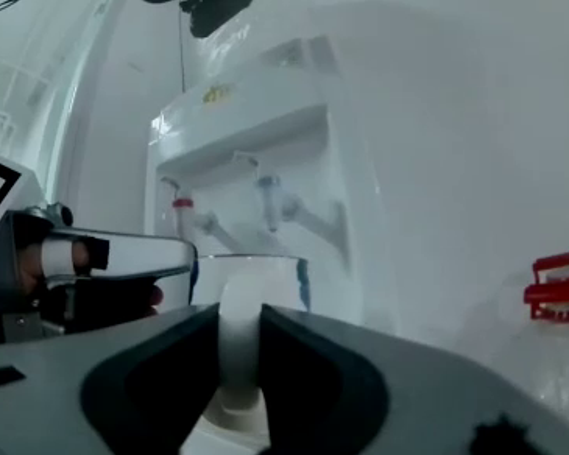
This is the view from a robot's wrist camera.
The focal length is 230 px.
Operator: How far away does the cup at 256,276 sit from the point where this was shot, in cm?
Robot: 10.7 centimeters
Operator: Estimate the extra distance from the camera to the spot at 97,84 compared with the spot at 413,0. (in cm)
Robot: 14.9 centimeters
Operator: In this image, which is closer: the spot at 72,189 or the spot at 311,44?
Robot: the spot at 311,44
Operator: Along the viewing direction, how far away is the spot at 75,232, in cm?
Robot: 11.7 centimeters
